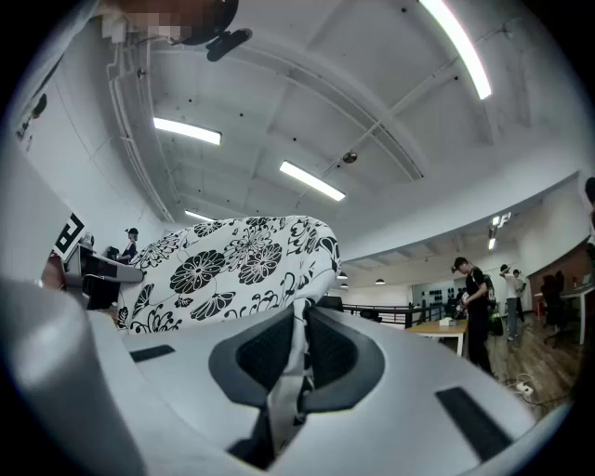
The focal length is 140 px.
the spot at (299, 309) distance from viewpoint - 10 centimetres.
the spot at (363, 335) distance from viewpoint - 6 centimetres.
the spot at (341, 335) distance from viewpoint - 6 centimetres.
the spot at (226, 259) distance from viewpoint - 20 centimetres.
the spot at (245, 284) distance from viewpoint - 16 centimetres.
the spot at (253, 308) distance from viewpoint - 15 centimetres.
